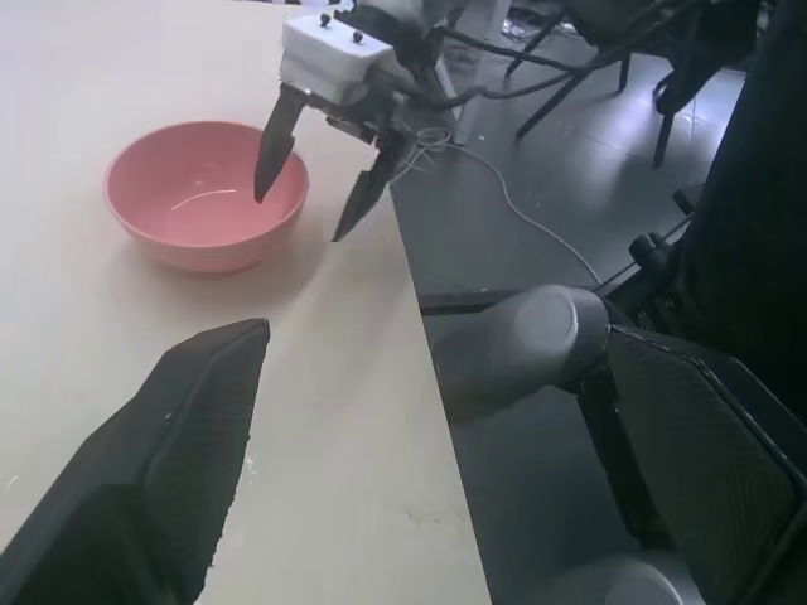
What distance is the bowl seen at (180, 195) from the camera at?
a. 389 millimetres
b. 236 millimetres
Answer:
a
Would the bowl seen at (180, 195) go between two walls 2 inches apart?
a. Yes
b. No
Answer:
b
